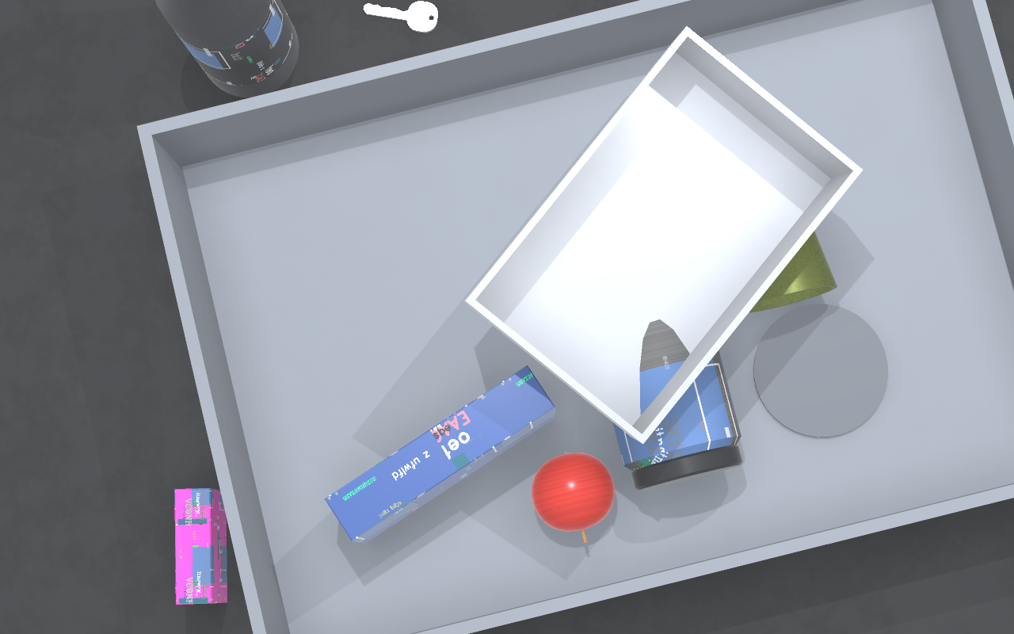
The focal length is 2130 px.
Say whether the coaster seen at (821, 370) is located less than 2 feet from the camera that shot this. No.
Less than 2 feet between the lens and the box seen at (442, 456)? No.
What is the distance between the camera and the bin seen at (663, 231) in feet? 5
